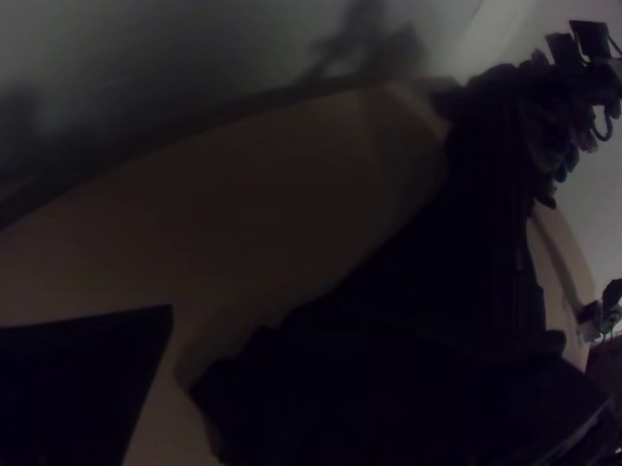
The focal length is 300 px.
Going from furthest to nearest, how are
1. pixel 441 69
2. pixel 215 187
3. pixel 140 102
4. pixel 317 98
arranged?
pixel 441 69
pixel 317 98
pixel 140 102
pixel 215 187

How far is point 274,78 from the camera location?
1.559ft

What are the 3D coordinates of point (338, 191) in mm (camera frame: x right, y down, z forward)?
(30, -45, 322)

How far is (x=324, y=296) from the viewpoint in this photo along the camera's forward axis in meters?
0.260

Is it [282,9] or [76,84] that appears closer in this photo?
[76,84]

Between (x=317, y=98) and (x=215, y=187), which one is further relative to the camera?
(x=317, y=98)

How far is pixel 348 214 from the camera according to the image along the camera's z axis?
31.2 centimetres

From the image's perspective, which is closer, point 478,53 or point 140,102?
point 140,102

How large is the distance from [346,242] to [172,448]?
9.45 inches

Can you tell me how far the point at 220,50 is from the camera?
1.155 ft

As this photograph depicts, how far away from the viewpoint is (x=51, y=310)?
0.166m

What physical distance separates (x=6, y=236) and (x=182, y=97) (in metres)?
0.308

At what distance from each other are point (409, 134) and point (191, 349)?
0.417 m

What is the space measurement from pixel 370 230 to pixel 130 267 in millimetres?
234

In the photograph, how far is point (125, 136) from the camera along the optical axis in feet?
1.149

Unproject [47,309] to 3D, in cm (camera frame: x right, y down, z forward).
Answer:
(-20.8, 6.3, 16.4)

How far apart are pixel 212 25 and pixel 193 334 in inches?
14.47

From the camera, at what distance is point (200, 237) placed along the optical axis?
0.244 metres

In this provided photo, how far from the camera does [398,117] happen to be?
447mm

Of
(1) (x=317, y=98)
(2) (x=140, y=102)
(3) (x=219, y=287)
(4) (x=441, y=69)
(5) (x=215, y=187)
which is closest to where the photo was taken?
(3) (x=219, y=287)

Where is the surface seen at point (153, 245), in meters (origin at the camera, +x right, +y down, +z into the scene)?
(-0.131, 0.010, 0.225)

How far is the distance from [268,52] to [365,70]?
305 millimetres

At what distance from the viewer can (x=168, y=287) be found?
0.214 meters
